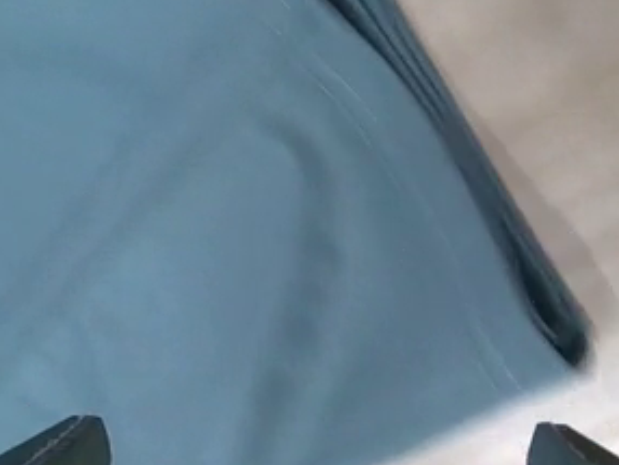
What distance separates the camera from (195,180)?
0.845ft

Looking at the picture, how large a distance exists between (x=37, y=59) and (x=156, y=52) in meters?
0.048

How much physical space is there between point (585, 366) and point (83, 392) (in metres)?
0.186

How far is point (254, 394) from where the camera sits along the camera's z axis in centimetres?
27.0

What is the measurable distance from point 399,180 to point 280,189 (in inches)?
1.46

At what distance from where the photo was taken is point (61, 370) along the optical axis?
315 mm

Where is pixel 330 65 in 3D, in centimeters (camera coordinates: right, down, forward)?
(0.5, -4.2, 22.6)

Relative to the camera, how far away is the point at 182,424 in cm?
29.0

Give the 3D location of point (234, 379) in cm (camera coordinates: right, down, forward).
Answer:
(-2.4, 4.8, 27.3)

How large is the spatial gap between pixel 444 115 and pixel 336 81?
0.102 feet

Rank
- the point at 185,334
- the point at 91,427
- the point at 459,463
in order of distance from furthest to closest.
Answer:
the point at 185,334
the point at 459,463
the point at 91,427

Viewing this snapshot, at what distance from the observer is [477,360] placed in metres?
0.226

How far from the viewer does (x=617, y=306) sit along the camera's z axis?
203 mm

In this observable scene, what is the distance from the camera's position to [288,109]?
0.235 meters

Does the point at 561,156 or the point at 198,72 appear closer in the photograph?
the point at 561,156

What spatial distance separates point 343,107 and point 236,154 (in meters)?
0.038

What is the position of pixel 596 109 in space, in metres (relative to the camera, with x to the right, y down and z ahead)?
(0.065, -0.028, 0.195)

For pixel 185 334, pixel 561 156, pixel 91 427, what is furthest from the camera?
pixel 185 334

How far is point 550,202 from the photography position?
20.5 centimetres

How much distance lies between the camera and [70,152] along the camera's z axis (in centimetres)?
28.1
